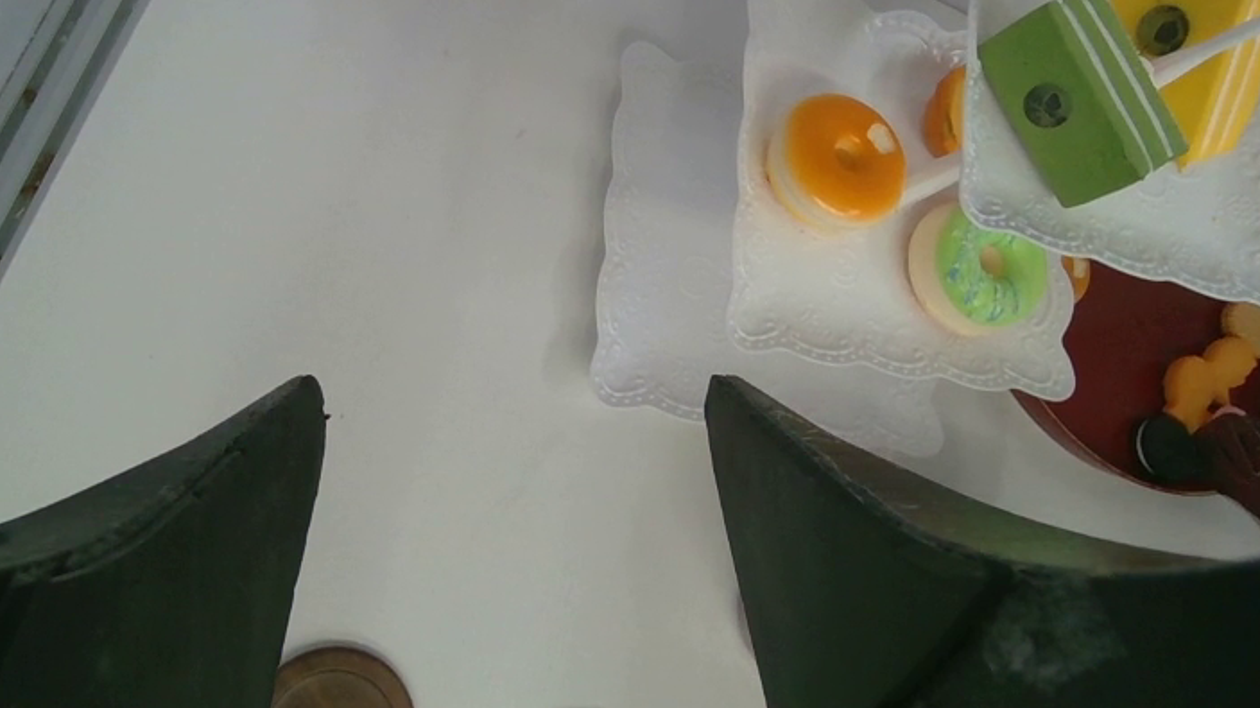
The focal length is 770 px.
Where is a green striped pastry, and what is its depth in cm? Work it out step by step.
Pixel: (1081, 104)
Endpoints: (1033, 13), (1127, 184)
Size in the image = sqrt((1127 - 1033)^2 + (184 - 13)^2) = 195 px
Physical size: about 6.3 cm
Depth = focal length * physical size / size in the image = 770 * 6.3 / 195 = 24.9 cm
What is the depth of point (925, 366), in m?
0.38
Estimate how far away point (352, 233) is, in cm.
46.1
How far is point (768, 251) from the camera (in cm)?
36.6
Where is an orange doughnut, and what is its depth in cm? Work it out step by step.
Pixel: (834, 167)
Endpoints: (785, 130), (897, 204)
Size in the image = sqrt((897 - 785)^2 + (204 - 130)^2) = 134 px
Physical size: about 6.3 cm
Depth = focal length * physical size / size in the image = 770 * 6.3 / 134 = 36.2 cm
